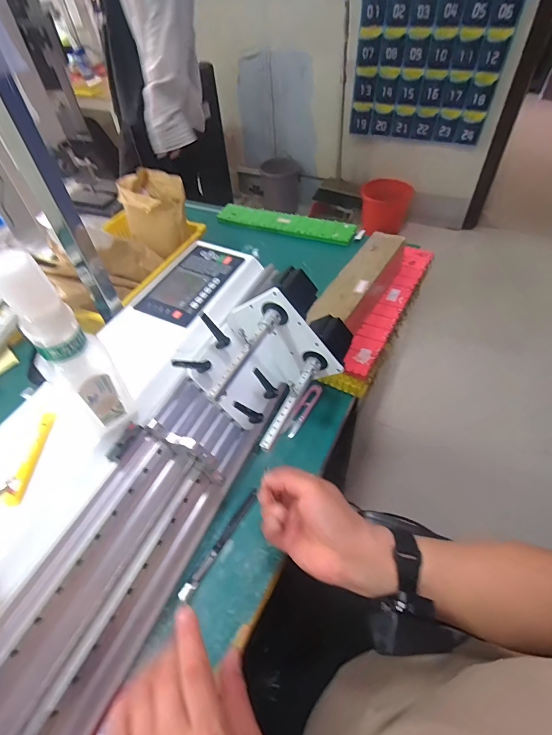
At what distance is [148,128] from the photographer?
1171 millimetres

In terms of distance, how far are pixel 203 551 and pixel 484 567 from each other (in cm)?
30.4

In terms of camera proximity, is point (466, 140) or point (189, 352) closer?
point (189, 352)

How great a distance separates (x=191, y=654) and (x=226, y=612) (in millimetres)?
146

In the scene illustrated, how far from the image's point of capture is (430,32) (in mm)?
1545

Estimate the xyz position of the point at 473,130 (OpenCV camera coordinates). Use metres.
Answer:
(0.885, -1.065, 1.676)

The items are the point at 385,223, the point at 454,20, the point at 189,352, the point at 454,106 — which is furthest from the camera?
the point at 385,223

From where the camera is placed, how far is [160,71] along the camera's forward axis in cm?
109.6

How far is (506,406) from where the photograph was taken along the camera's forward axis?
5.058ft

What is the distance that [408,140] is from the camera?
73.72 inches

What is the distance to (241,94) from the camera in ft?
6.797

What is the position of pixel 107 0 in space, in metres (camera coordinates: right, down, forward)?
(-0.475, -1.038, 1.056)

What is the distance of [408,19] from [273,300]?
6.070 ft

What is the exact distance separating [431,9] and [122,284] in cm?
178.7

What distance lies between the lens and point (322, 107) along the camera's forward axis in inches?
75.26

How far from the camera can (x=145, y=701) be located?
27.7 centimetres

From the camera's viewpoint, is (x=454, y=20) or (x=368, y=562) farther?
(x=454, y=20)

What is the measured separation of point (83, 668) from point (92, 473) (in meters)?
0.173

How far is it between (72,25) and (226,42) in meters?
0.824

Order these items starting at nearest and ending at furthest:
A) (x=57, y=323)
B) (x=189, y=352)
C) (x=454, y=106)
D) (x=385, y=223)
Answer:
(x=57, y=323) < (x=189, y=352) < (x=454, y=106) < (x=385, y=223)

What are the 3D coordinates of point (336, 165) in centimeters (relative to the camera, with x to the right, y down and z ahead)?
(32.8, -110.0, 203.3)

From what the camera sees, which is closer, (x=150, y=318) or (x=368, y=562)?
(x=368, y=562)

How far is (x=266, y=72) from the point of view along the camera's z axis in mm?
1948
